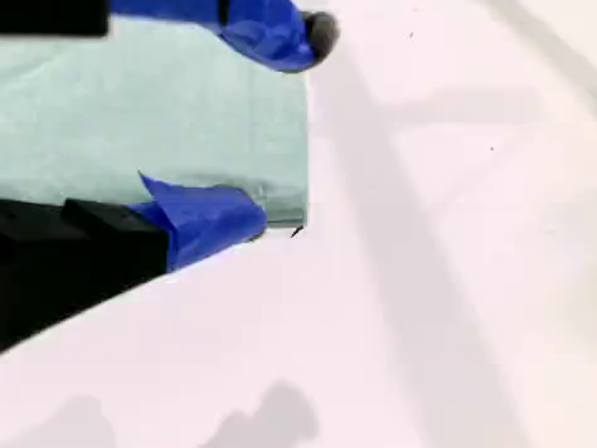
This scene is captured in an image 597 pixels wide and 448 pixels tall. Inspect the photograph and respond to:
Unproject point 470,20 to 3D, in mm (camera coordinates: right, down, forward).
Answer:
(103, -134, 329)

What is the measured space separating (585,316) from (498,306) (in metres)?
0.027

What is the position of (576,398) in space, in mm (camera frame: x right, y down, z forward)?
(79, 55, 155)

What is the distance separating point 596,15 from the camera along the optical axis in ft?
1.118

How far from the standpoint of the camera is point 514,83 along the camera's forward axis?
277mm

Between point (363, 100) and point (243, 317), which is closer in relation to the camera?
point (243, 317)

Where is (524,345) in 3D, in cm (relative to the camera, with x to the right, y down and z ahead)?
(6.9, 4.1, 16.6)

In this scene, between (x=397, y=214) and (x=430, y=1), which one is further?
(x=430, y=1)

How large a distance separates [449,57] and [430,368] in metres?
0.206

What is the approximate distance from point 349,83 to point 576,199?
0.402 feet

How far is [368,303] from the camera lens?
6.84 inches

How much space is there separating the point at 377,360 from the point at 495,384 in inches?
1.36

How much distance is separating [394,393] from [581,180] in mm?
133

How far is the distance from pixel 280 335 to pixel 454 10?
27.3 centimetres

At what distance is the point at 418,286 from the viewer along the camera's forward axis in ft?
0.590

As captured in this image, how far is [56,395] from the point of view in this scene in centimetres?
14.8

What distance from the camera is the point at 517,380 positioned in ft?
0.517

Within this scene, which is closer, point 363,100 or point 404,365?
point 404,365

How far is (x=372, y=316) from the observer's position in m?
0.170

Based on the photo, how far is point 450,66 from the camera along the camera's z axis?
0.948 ft

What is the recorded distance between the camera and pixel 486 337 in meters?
0.167
